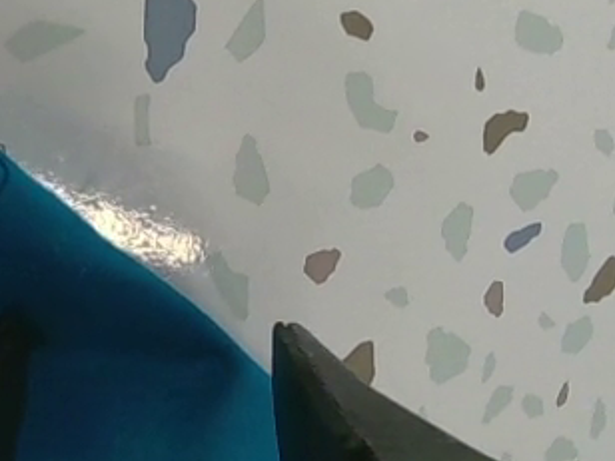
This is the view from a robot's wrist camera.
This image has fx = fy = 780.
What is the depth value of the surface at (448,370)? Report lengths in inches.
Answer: 9.0
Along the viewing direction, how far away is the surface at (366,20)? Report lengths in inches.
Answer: 7.5
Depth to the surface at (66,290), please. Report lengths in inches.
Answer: 5.8
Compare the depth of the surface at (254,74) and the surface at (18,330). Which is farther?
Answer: surface at (254,74)
